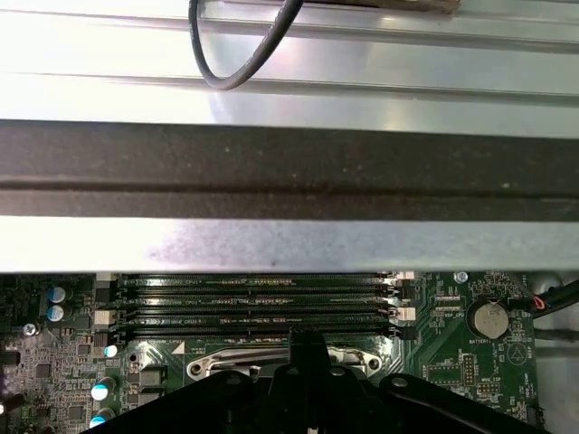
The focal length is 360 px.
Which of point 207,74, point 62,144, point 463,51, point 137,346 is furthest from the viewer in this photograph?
point 463,51

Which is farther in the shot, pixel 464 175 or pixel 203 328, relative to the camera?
pixel 203 328

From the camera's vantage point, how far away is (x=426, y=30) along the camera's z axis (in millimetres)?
248

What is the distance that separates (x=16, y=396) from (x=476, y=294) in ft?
0.82

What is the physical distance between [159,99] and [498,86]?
0.23 metres

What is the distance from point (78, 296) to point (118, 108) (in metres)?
0.12

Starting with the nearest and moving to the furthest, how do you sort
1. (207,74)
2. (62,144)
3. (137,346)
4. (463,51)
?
(62,144)
(137,346)
(207,74)
(463,51)

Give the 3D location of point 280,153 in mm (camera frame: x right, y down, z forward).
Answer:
(-1, -9, 46)

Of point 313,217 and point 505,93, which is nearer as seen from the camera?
point 313,217

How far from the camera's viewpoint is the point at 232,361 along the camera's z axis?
0.19 metres

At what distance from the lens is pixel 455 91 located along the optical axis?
24.8cm

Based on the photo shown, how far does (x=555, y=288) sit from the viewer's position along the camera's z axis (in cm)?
22.5

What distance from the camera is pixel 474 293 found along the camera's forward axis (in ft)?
0.68

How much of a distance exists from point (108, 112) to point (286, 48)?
0.12 meters

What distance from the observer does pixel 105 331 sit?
0.17 metres

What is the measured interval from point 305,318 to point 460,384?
9.6 centimetres

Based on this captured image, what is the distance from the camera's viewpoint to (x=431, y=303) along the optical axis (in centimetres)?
20.3

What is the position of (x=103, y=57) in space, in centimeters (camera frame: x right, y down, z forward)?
(-11.6, -10.5, 22.4)

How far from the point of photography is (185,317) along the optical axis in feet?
0.62

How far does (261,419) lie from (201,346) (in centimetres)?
11.4

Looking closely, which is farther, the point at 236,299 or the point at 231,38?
the point at 231,38

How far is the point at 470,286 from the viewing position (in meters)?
0.21

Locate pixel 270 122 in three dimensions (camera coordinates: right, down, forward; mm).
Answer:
(-12, -67, 237)
